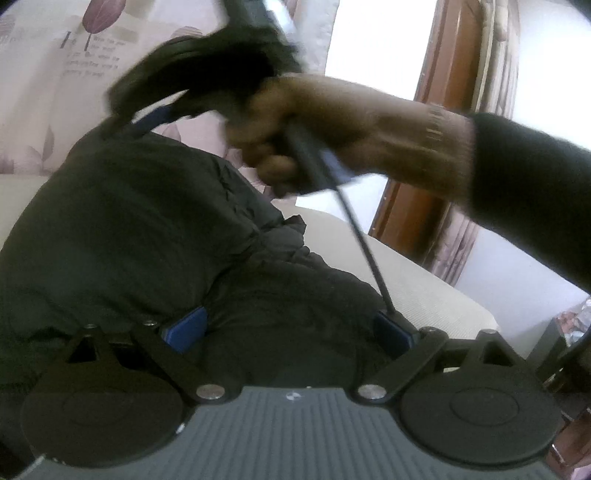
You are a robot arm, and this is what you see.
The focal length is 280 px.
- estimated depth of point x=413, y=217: 1.13 meters
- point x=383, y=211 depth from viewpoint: 1.02 meters
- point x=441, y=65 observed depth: 0.85 meters
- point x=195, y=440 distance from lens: 0.04 meters
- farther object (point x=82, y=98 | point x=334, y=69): point x=334, y=69
